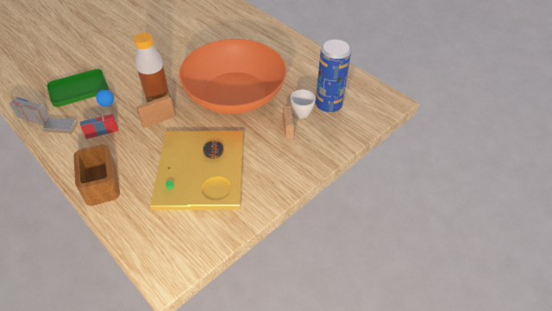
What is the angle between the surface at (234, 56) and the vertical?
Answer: 39°
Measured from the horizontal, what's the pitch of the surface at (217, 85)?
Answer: 0°
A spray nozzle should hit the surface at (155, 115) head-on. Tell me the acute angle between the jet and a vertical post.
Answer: 90°
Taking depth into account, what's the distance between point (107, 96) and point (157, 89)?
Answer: 10 cm
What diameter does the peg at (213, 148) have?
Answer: 4 cm
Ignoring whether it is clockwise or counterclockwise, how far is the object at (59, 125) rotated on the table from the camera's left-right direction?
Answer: 5°
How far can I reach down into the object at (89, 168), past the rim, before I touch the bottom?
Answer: 4 cm
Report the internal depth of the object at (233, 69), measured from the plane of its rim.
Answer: 5 cm
